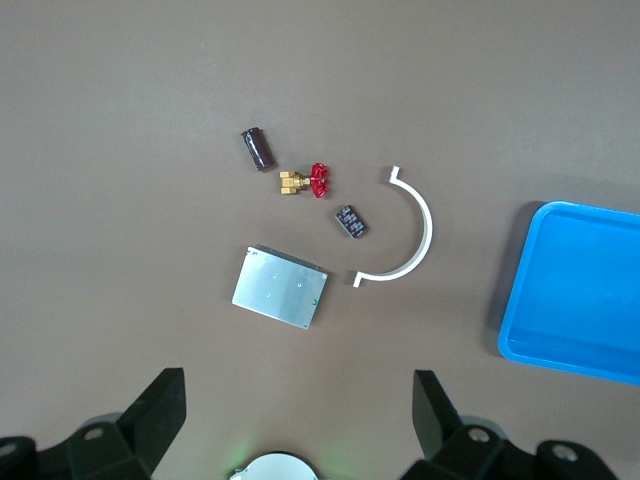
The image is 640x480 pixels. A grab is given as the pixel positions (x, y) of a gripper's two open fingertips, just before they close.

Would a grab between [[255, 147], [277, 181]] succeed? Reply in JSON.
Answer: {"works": false, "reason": "finger_hits_object"}

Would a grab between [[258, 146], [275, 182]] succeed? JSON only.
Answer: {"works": false, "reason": "finger_hits_object"}

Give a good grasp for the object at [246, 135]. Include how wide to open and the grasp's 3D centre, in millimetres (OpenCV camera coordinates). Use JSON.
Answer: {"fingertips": [[246, 156], [272, 143]], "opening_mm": 45, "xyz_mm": [-98, -147, 601]}

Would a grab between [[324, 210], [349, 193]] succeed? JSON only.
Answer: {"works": false, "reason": "slips"}

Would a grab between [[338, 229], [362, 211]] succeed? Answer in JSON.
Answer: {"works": true}

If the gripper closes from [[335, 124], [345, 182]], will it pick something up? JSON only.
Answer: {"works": false, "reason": "misses"}

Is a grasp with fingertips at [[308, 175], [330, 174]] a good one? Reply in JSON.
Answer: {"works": true}

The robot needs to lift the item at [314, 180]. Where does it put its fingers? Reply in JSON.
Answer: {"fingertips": [[309, 156], [327, 203]]}

